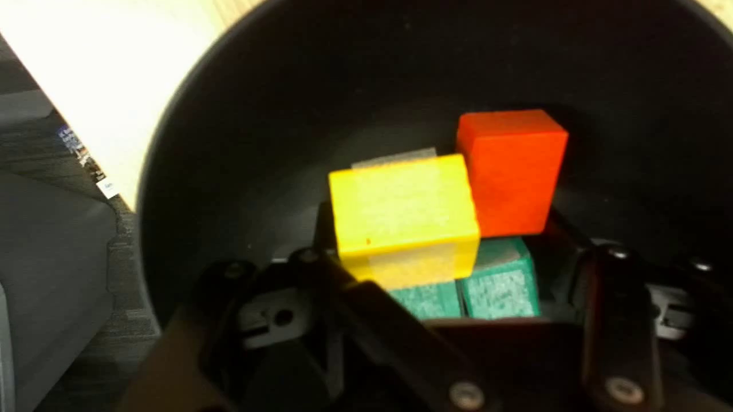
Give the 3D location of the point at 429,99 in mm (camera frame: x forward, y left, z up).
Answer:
(159, -23, 41)

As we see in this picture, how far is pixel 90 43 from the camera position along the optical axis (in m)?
0.174

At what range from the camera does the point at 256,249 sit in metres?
0.164

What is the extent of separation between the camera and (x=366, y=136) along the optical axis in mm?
168

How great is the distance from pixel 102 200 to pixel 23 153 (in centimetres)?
23.4

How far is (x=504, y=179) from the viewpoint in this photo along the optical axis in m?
0.136

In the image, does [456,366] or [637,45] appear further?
[637,45]

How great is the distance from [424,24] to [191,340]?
0.363 ft

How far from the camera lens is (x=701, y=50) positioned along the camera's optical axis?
0.101 meters

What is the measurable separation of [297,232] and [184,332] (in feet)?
0.289

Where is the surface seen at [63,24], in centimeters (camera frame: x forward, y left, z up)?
(17.3, 12.5, 7.5)

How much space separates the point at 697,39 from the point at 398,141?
0.319 feet

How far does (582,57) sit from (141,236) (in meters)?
0.140

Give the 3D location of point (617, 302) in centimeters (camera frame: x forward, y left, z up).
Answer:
(9.2, -5.4, -2.1)

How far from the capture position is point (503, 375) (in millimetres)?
80

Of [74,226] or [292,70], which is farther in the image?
[74,226]

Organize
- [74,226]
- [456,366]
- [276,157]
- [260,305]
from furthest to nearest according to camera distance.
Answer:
1. [74,226]
2. [276,157]
3. [260,305]
4. [456,366]

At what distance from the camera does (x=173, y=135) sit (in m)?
0.118

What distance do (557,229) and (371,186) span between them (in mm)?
65

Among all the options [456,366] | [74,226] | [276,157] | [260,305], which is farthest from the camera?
[74,226]

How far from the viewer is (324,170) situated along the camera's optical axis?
0.171 metres

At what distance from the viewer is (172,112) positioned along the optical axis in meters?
0.114

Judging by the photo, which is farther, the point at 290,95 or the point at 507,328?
the point at 290,95
